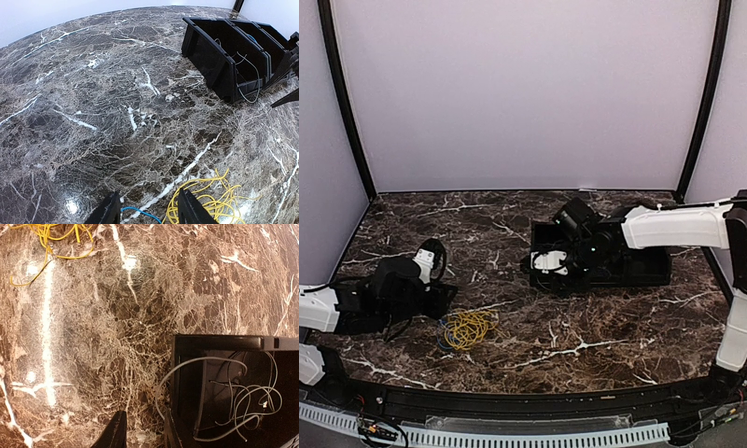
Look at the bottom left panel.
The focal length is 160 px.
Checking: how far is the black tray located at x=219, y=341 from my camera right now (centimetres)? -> 9.6 cm
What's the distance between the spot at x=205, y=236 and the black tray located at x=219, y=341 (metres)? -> 0.138 m
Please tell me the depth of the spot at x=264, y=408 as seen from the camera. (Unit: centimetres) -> 17.1 cm
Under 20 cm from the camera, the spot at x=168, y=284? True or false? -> True
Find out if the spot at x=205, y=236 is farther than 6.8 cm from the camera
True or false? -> True
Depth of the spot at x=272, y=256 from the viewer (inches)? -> 7.1 in
